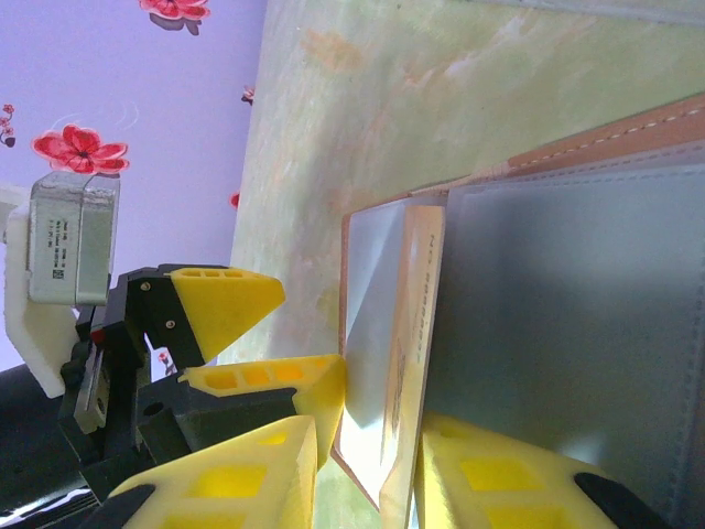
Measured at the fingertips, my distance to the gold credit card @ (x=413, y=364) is 2 cm.
